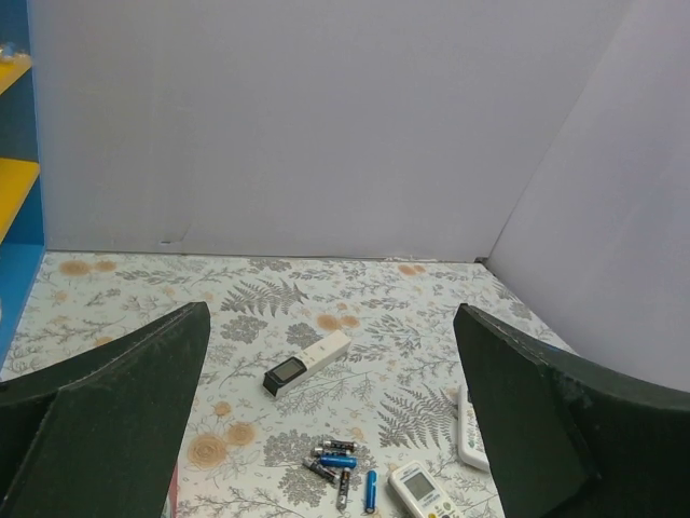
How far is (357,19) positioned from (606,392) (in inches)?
27.00

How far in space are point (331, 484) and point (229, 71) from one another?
1.832 feet

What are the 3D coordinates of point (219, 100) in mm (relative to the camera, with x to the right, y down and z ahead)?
(-174, -241, 627)

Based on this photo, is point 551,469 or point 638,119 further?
point 638,119

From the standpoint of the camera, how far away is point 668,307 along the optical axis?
0.740m

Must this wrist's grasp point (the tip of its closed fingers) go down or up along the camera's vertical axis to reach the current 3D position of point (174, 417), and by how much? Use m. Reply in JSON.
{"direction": "down", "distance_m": 0.026}

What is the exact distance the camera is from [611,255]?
0.828 metres

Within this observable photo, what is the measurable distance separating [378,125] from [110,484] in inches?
29.17

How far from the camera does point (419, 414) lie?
1.880 ft

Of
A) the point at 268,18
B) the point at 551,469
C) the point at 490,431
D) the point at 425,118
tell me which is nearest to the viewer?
the point at 551,469

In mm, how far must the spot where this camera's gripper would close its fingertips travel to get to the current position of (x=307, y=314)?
541

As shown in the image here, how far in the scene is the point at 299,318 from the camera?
669mm

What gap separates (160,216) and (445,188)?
0.573 m

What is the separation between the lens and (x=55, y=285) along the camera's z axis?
0.576m

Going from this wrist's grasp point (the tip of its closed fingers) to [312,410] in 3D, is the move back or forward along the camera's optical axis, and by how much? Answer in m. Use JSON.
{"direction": "forward", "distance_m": 0.378}

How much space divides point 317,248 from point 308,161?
0.192m

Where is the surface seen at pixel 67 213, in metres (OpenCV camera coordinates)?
(-0.407, -0.075, 0.632)

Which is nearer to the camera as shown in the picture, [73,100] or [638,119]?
[73,100]

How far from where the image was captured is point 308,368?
0.553m

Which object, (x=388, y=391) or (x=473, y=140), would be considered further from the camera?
(x=473, y=140)

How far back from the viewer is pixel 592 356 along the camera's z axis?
85.1cm

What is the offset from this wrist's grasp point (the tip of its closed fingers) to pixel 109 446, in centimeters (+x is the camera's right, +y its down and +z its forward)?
(-4.5, 2.0, -6.3)

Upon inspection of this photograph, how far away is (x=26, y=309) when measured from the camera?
20.75 inches

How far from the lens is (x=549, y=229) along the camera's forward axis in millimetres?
950

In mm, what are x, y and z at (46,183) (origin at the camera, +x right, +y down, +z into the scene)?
(-414, -113, 597)

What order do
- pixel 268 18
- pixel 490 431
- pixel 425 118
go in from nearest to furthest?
pixel 490 431, pixel 268 18, pixel 425 118

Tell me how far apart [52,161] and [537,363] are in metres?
0.681
